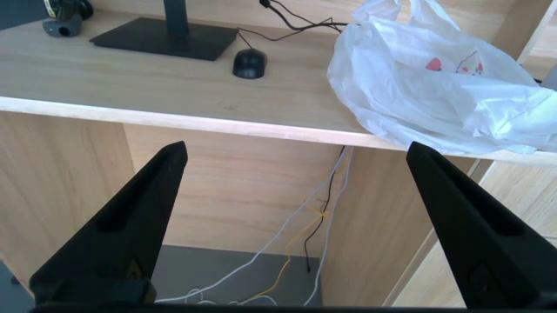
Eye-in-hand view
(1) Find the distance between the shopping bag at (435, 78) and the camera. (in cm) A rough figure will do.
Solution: 25 cm
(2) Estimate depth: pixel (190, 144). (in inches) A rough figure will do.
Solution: 36 in
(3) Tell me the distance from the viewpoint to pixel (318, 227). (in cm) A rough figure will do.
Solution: 105 cm
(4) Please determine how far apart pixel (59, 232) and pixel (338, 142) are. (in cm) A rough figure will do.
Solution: 68 cm
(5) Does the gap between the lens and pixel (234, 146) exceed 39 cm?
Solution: yes
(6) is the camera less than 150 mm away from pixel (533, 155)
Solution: no
